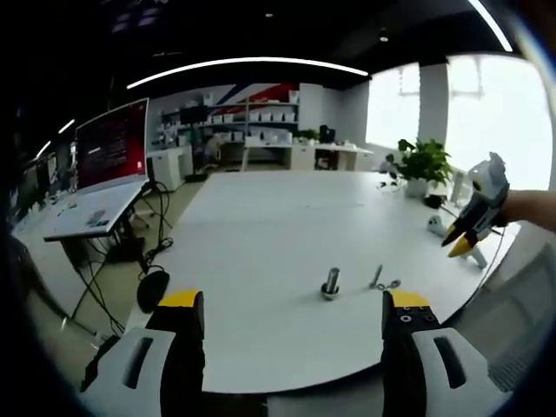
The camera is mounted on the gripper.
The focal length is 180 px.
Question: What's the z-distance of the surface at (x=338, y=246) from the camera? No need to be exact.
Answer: Approx. 19 inches.

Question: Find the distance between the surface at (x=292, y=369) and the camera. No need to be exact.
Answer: Approx. 8 inches.

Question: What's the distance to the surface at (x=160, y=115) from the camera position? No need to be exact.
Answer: Approx. 163 inches.

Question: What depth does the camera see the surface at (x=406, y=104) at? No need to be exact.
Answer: Approx. 100 inches.

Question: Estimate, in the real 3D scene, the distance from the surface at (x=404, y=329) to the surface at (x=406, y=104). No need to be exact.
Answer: Approx. 154 inches.

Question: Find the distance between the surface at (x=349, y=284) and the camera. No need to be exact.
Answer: Approx. 14 inches.

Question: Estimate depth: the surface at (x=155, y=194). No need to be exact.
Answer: Approx. 113 inches.

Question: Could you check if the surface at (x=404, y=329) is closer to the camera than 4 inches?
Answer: Yes.

